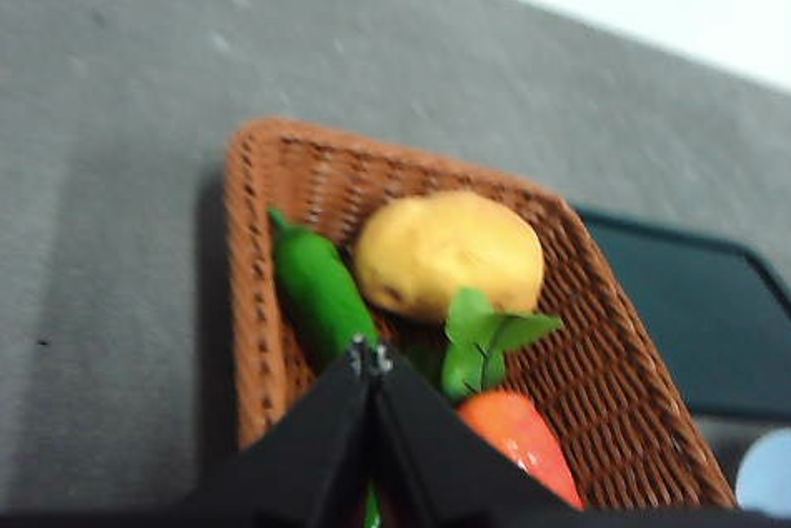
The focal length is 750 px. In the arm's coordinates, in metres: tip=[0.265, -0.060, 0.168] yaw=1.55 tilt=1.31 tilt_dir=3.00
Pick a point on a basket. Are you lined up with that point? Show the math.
Basket: pixel (260, 244)
Going straight down, the gripper lands: below the image
Error right in the image ≈ -0.006 m
Error up in the image ≈ 0.136 m
Image right, in the arm's axes = (cos(yaw), sin(yaw)) = (cos(1.55), sin(1.55)) = (0.021, 1.000)
Image up, in the arm's axes = (-sin(yaw), cos(yaw)) = (-1.000, 0.021)
Move = error right · image right + error up · image up = -0.006 · (0.021, 1.000) + 0.136 · (-1.000, 0.021) = (-0.136, -0.003) m
New position = tip + move = (0.265, -0.060) + (-0.136, -0.003) = (0.129, -0.063) m
Distance to move = √((-0.136)² + (-0.003)²) = 0.136 m
Lined up (within 0.02 m)? 0.136 ≥ 0.02, so no
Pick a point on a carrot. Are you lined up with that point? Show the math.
Carrot: pixel (523, 435)
Going straight down, the gripper lands: below the image
Error right in the image ≈ 0.110 m
Error up in the image ≈ 0.090 m
Image right, in the arm's axes = (cos(yaw), sin(yaw)) = (cos(1.55), sin(1.55)) = (0.021, 1.000)
Image up, in the arm's axes = (-sin(yaw), cos(yaw)) = (-1.000, 0.021)
Move = error right · image right + error up · image up = 0.110 · (0.021, 1.000) + 0.090 · (-1.000, 0.021) = (-0.088, 0.112) m
New position = tip + move = (0.265, -0.060) + (-0.088, 0.112) = (0.177, 0.052) m
Distance to move = √((-0.088)² + 0.112²) = 0.142 m
Lined up (within 0.02 m)? 0.142 ≥ 0.02, so no
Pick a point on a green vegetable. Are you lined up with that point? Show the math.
Green vegetable: pixel (322, 288)
Going straight down, the gripper lands: below the image
Error right in the image ≈ 0.026 m
Error up in the image ≈ 0.142 m
Image right, in the arm's axes = (cos(yaw), sin(yaw)) = (cos(1.55), sin(1.55)) = (0.021, 1.000)
Image up, in the arm's axes = (-sin(yaw), cos(yaw)) = (-1.000, 0.021)
Move = error right · image right + error up · image up = 0.026 · (0.021, 1.000) + 0.142 · (-1.000, 0.021) = (-0.141, 0.029) m
New position = tip + move = (0.265, -0.060) + (-0.141, 0.029) = (0.124, -0.031) m
Distance to move = √((-0.141)² + 0.029²) = 0.144 m
Lined up (within 0.02 m)? 0.144 ≥ 0.02, so no
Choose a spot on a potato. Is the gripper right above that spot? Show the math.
Potato: pixel (448, 250)
Going straight down, the gripper lands: below the image
Error right in the image ≈ 0.075 m
Error up in the image ≈ 0.162 m
Image right, in the arm's axes = (cos(yaw), sin(yaw)) = (cos(1.55), sin(1.55)) = (0.021, 1.000)
Image up, in the arm's axes = (-sin(yaw), cos(yaw)) = (-1.000, 0.021)
Move = error right · image right + error up · image up = 0.075 · (0.021, 1.000) + 0.162 · (-1.000, 0.021) = (-0.160, 0.078) m
New position = tip + move = (0.265, -0.060) + (-0.160, 0.078) = (0.105, 0.018) m
Distance to move = √((-0.160)² + 0.078²) = 0.178 m
Lined up (within 0.02 m)? 0.178 ≥ 0.02, so no
